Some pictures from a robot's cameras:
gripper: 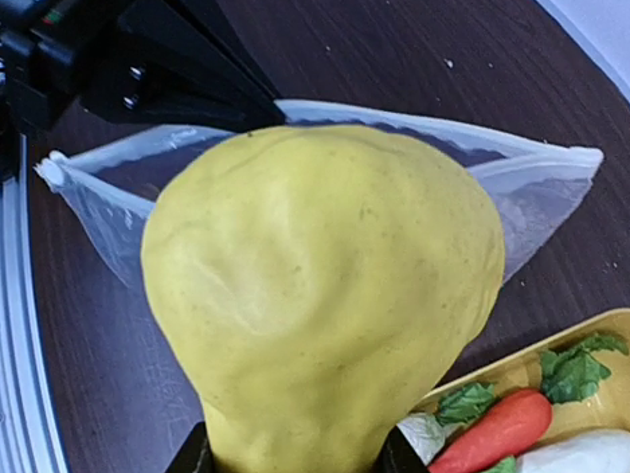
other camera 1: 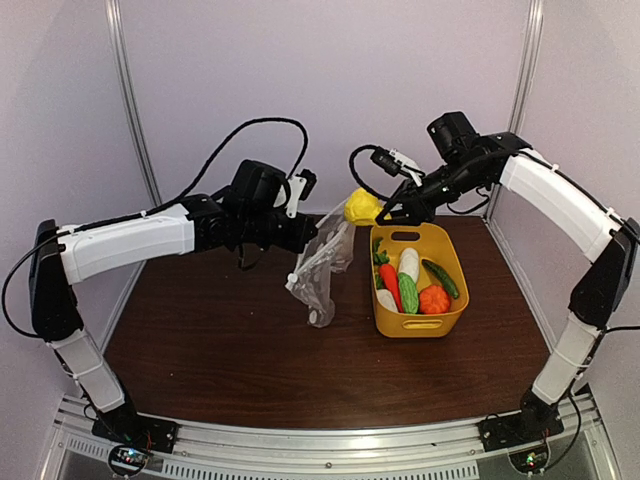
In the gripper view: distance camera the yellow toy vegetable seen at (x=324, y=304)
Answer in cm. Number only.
6.7

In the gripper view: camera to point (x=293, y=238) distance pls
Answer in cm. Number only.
6.7

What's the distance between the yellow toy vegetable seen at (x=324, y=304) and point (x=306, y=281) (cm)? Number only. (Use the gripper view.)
0.4

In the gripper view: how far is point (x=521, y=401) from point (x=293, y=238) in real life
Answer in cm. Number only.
31.2

